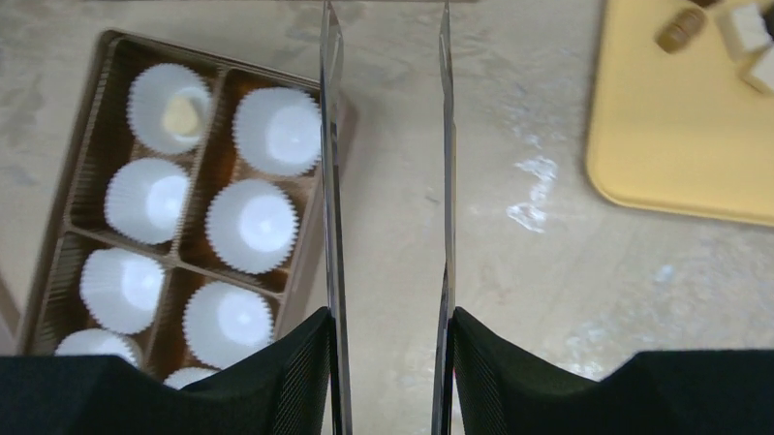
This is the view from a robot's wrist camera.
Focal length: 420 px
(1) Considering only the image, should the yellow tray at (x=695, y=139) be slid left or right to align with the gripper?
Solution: left
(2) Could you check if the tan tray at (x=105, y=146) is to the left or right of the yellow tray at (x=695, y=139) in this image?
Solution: left
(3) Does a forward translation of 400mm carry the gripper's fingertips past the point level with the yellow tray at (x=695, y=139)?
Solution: Yes.
